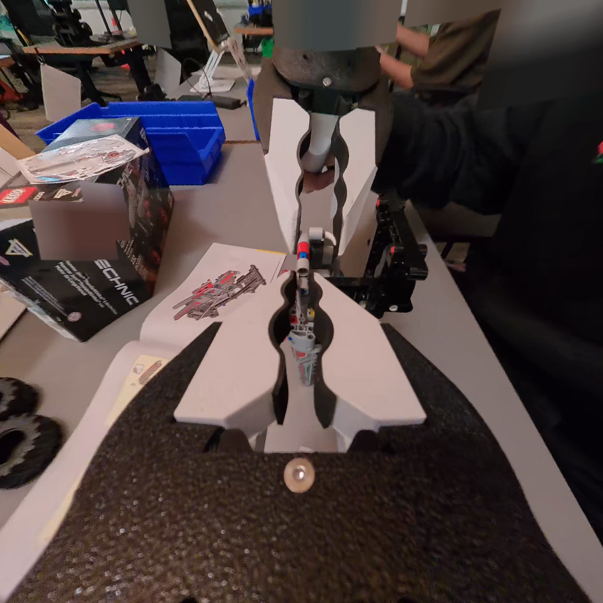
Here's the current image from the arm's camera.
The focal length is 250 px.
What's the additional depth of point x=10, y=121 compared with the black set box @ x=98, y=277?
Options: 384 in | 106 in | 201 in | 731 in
106 in
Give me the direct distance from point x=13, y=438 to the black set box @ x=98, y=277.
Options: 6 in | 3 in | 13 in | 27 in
6 in
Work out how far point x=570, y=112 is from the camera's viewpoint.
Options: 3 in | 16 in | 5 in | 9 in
9 in
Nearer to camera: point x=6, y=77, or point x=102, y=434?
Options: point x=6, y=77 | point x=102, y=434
point x=102, y=434
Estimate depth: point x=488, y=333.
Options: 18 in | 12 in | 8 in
12 in
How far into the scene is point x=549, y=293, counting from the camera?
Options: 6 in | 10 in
10 in
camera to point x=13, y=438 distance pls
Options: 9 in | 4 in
9 in
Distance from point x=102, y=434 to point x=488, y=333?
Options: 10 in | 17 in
17 in
